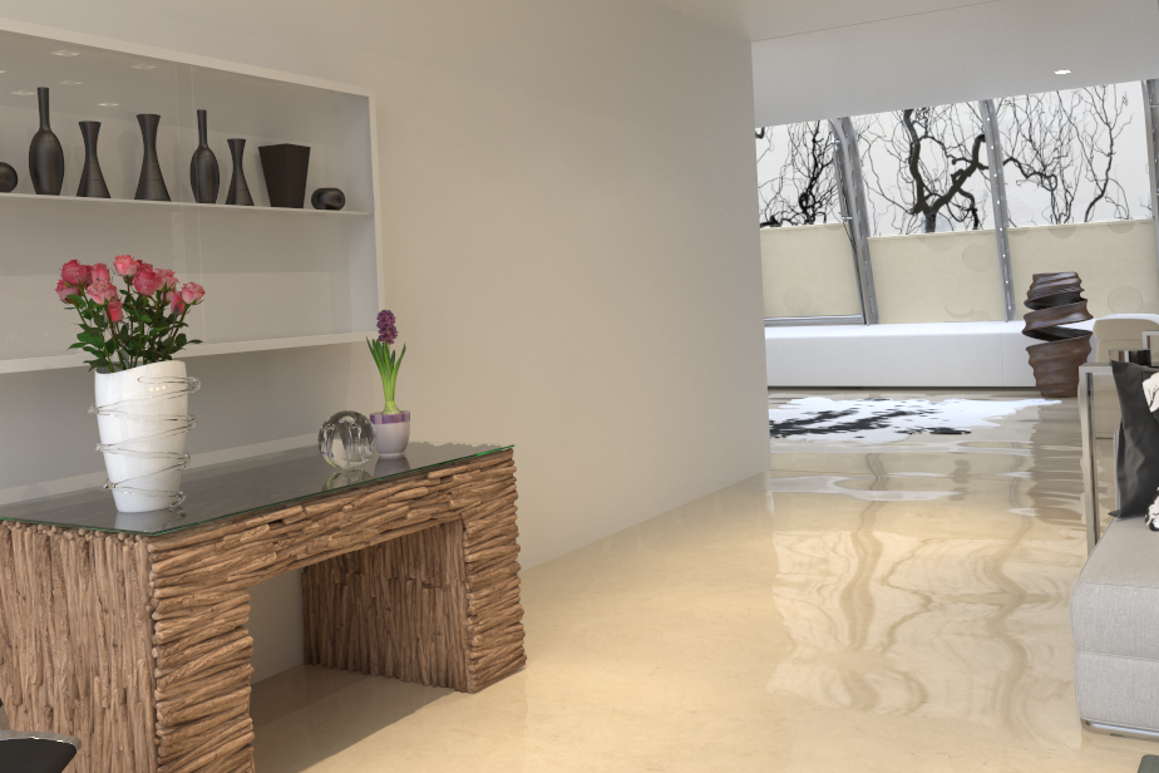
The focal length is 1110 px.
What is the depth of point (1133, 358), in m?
4.349
